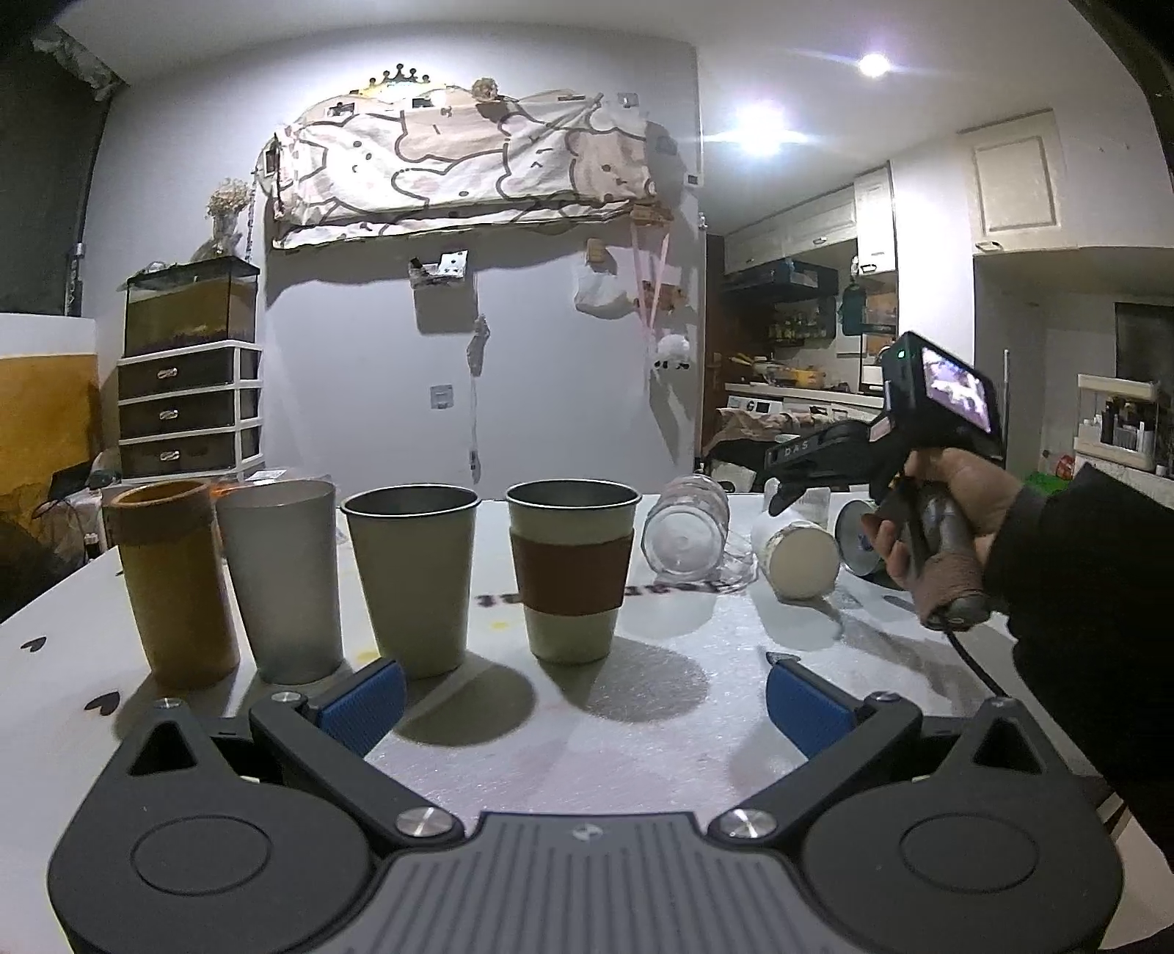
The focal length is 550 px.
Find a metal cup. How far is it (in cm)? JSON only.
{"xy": [413, 531], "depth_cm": 28.1}
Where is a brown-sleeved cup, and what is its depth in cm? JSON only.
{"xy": [569, 528], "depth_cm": 30.5}
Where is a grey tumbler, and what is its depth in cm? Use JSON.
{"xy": [275, 528], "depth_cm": 26.4}
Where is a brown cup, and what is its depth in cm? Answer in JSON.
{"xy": [161, 525], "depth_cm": 24.2}
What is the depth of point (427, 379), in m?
1.267
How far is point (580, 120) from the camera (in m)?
1.121
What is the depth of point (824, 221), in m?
2.288
